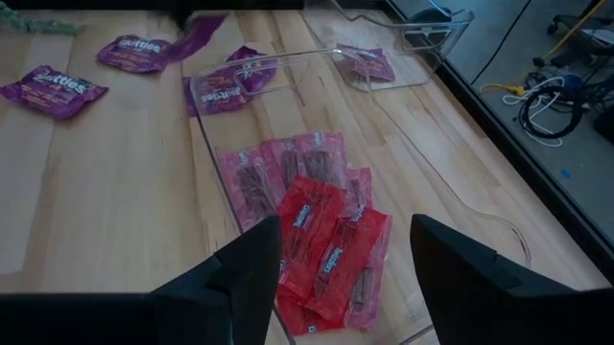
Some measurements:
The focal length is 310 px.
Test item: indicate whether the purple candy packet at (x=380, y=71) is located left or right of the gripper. Right
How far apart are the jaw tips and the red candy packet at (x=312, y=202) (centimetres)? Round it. 19 centimetres
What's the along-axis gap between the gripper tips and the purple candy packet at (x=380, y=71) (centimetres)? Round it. 41 centimetres
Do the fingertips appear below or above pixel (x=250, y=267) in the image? Above
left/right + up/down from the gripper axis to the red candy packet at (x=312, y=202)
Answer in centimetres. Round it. Left 1 centimetre; down 7 centimetres
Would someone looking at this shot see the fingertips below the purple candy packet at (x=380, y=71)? Yes
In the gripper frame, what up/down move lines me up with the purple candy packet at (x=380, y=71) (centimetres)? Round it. Up 4 centimetres
